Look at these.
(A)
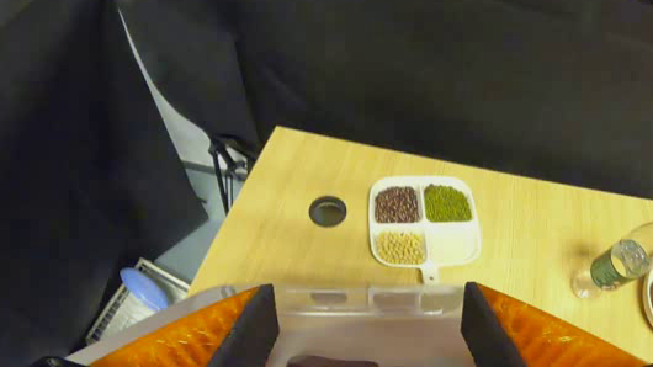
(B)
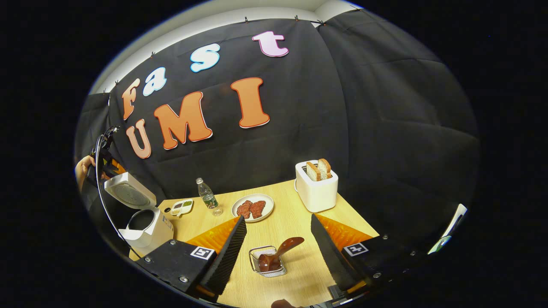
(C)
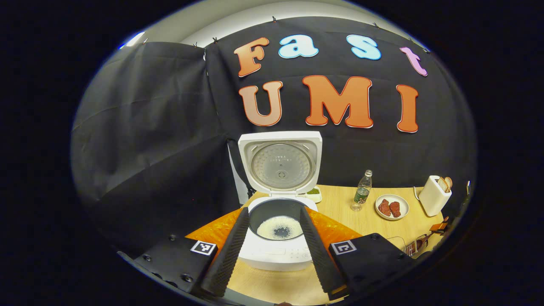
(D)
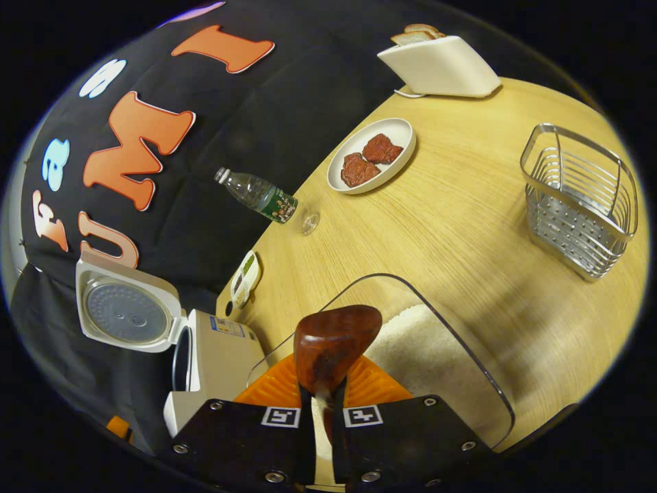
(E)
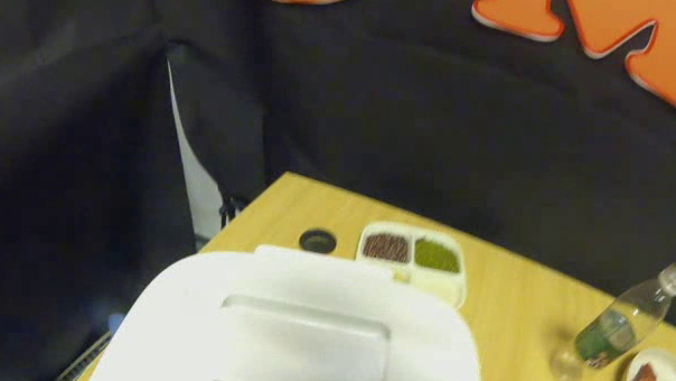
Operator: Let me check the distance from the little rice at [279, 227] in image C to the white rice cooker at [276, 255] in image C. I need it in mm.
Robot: 204 mm
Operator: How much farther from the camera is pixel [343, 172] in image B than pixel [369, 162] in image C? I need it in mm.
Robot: 270 mm
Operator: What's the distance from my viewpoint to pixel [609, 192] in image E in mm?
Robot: 409 mm
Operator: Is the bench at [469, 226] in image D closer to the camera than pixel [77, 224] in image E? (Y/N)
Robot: Y
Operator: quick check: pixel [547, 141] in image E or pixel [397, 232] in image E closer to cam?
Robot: Pixel [547, 141] in image E
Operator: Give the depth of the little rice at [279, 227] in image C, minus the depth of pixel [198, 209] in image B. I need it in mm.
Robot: -177 mm
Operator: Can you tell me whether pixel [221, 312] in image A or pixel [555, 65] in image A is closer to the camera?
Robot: Pixel [221, 312] in image A
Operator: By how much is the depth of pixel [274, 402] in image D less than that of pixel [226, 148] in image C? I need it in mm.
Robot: 999 mm
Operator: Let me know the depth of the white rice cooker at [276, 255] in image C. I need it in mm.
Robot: 232 mm
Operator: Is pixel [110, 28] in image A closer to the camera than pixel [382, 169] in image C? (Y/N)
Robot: N
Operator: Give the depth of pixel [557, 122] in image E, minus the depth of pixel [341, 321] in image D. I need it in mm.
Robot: 337 mm
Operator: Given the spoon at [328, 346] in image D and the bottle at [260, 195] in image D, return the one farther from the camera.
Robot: The bottle
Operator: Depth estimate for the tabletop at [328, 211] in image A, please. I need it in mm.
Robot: 590 mm
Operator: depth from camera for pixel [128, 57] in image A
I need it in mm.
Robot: 759 mm
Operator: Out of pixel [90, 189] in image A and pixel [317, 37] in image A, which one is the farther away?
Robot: Pixel [90, 189] in image A
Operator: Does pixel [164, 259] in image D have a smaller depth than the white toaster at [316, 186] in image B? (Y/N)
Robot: N
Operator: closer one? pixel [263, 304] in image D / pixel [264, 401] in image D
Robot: Pixel [264, 401] in image D
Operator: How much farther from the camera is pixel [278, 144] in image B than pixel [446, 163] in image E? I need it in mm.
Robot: 175 mm
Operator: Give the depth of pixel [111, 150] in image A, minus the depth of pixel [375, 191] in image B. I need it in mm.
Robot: 203 mm
